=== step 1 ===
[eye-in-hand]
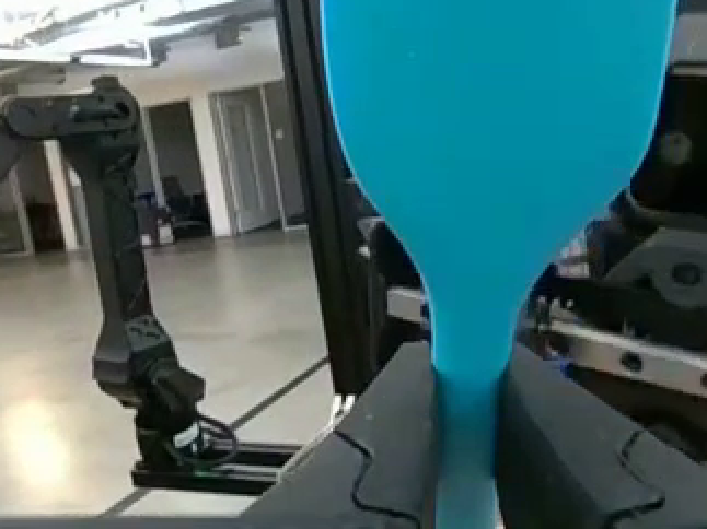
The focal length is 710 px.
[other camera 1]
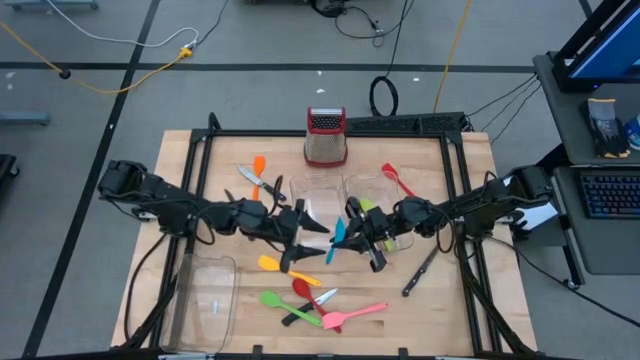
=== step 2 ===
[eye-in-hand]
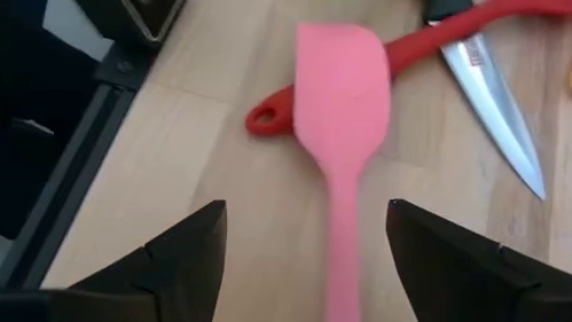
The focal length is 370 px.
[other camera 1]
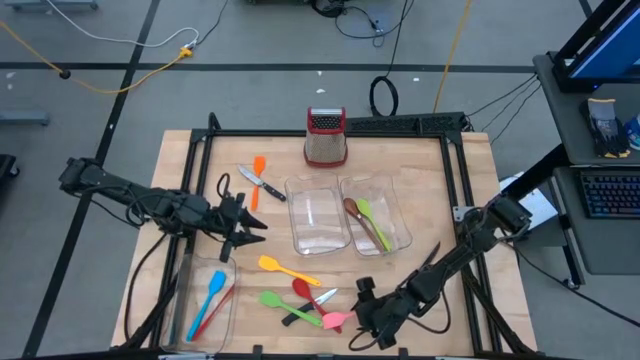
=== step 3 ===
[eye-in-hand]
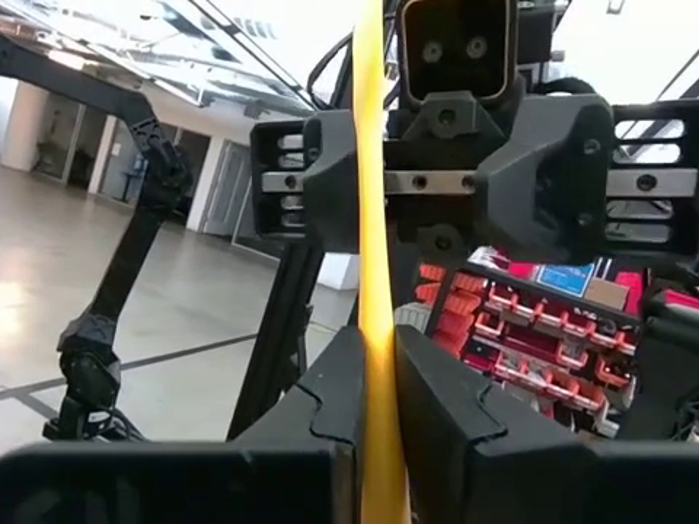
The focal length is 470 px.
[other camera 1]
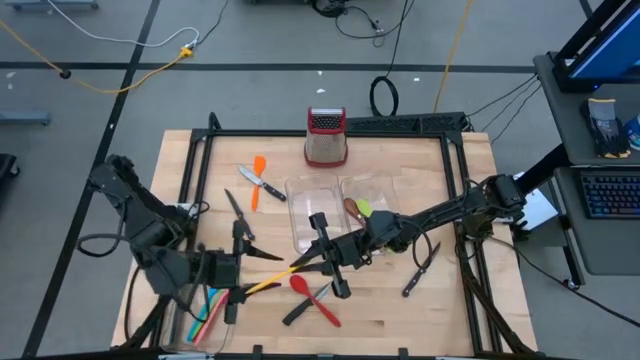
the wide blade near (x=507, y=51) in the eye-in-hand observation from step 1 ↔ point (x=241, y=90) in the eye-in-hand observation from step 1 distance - 581 centimeters
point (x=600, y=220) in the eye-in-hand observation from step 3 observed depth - 17 centimeters
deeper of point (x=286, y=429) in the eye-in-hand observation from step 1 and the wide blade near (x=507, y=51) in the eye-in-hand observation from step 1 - point (x=286, y=429) in the eye-in-hand observation from step 1
